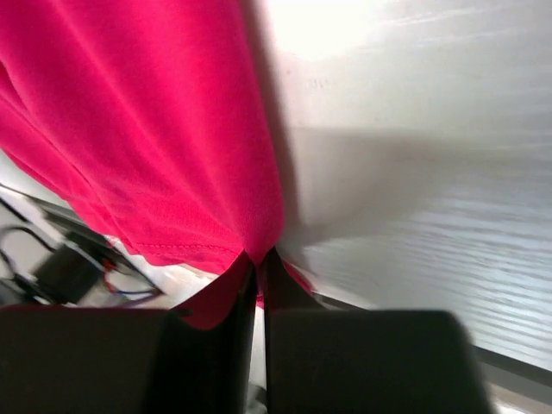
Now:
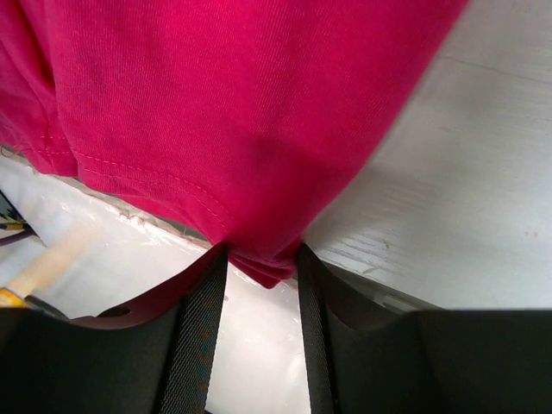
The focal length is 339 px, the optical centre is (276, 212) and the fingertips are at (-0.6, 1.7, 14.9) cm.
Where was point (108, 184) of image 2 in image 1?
[160, 260]
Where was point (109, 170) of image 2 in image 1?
[155, 251]
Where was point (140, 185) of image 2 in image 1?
[181, 256]
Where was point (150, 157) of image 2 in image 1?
[178, 237]
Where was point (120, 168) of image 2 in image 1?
[162, 248]
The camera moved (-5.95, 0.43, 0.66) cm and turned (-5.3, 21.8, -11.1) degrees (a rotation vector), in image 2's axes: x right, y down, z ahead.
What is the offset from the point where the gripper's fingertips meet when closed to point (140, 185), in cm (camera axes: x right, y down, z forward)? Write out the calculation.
Match in image 1: (181, 256)
Lens distortion: small
With the camera's turn undone = (181, 256) rotated by (5.3, -21.8, 11.1) degrees = (13, 193)
Disparity in x = 13 - 140 = -127 px
Pixels from centre = 13 - 276 = -263 px
Depth = (focal length * move right - pixels from centre * move ahead) / disparity = (339 * (-5.95) - (-263) * 0.66) / (-127) = (-2017.05 - (-173.58)) / (-127) = -1843.47 / (-127) = 14.5 cm
Right of the camera = (x - centre x) * depth / focal length = (140 - 276) * 14.5 / 339 = -5.8 cm
Down from the camera = (y - centre y) * depth / focal length = (185 - 212) * 14.5 / 339 = -1.2 cm
From the fingertips = (right, down, depth) - fingertips = (-5.8, -1.2, 14.5) - (-0.6, 1.7, 14.9) = (-5.2, -2.9, -0.4) cm
Would closing now pinch that exact spot? no
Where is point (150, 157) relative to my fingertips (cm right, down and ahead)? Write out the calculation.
Match in image 1: (178, 237)
Lens distortion: small
With the camera's turn undone = (178, 237) rotated by (5.3, -21.8, 11.1) degrees = (12, 169)
Disparity in x = 12 - 150 = -138 px
Pixels from centre = 12 - 276 = -264 px
Depth = (focal length * move right - pixels from centre * move ahead) / disparity = (339 * (-5.95) - (-264) * 0.66) / (-138) = (-2017.05 - (-174.24)) / (-138) = -1842.81 / (-138) = 13.4 cm
Right of the camera = (x - centre x) * depth / focal length = (150 - 276) * 13.4 / 339 = -5.0 cm
Down from the camera = (y - centre y) * depth / focal length = (157 - 212) * 13.4 / 339 = -2.2 cm
From the fingertips = (right, down, depth) - fingertips = (-5.0, -2.2, 13.4) - (-0.6, 1.7, 14.9) = (-4.4, -3.9, -1.5) cm
Would closing now pinch that exact spot? no
